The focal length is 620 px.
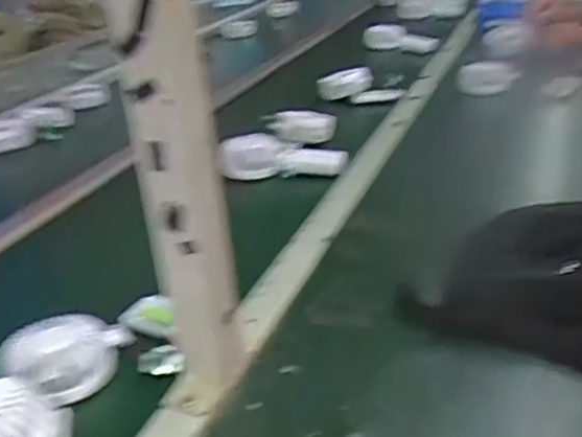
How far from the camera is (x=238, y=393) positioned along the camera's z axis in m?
0.533

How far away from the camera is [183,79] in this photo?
428 millimetres

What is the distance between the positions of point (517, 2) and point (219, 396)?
51.06 inches

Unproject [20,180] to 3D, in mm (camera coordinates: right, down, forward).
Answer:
(-497, -70, 1148)

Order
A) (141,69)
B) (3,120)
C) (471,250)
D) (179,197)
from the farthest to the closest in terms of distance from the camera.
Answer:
(3,120), (471,250), (179,197), (141,69)

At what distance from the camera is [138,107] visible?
0.432 m

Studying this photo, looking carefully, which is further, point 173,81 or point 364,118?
point 364,118

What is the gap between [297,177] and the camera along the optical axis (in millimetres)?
920

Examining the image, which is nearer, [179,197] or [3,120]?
[179,197]

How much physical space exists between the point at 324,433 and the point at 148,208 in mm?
221

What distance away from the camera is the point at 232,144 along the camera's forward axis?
3.135ft

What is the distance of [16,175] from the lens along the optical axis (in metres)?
1.145

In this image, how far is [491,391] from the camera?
20.06 inches

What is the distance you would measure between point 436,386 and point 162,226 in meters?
0.261

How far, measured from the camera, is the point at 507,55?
4.172 ft

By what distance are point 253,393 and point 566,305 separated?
0.294m

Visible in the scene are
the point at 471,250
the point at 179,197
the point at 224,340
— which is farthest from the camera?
the point at 471,250

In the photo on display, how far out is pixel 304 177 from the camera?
3.011 ft

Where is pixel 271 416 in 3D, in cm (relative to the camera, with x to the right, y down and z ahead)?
(-1.6, 16.1, 50.8)

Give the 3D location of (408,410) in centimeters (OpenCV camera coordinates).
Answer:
(9.3, 15.3, 49.9)

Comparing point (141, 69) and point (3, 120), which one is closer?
point (141, 69)

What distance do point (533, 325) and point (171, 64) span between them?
39.1cm

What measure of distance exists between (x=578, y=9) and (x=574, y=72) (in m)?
0.226
